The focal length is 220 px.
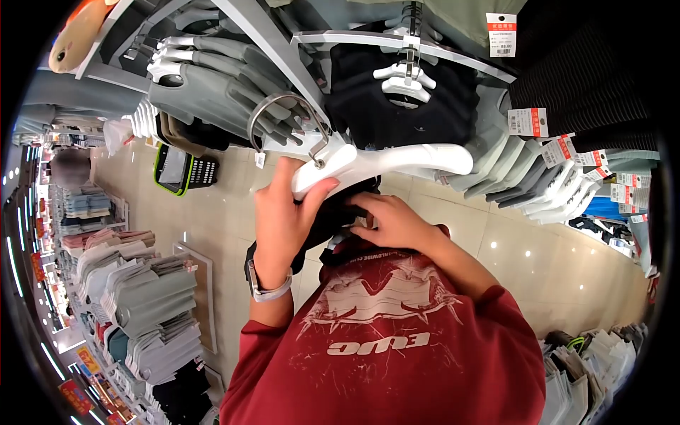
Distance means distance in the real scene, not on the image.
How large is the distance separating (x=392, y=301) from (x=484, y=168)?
1.686 ft

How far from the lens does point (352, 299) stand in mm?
286

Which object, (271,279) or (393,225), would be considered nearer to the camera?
(271,279)

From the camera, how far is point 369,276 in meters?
0.32

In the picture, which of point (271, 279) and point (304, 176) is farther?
point (271, 279)

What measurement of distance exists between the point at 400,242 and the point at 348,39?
0.47m

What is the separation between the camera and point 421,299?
10.25 inches

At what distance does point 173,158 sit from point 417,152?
6.400ft

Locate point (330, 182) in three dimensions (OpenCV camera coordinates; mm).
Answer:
(-7, -33, 210)

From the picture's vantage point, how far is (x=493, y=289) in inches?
11.15

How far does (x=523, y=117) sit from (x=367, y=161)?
284mm

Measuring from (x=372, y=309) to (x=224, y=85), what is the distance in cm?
52.0

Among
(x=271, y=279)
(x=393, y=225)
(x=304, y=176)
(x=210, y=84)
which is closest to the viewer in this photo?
(x=304, y=176)

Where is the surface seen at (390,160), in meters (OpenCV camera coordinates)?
(0.064, -0.068, 0.251)

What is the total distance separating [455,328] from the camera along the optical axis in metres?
0.20

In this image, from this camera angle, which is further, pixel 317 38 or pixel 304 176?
pixel 317 38

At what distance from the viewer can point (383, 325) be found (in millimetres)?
228

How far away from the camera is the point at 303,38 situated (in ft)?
1.23

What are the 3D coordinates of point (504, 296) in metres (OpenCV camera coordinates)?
(0.282, 0.135, 0.265)

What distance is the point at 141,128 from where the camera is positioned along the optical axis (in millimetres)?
822

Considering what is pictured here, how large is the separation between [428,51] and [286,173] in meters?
0.43

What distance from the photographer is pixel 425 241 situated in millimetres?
312

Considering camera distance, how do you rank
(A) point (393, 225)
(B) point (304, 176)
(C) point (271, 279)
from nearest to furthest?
(B) point (304, 176) < (C) point (271, 279) < (A) point (393, 225)
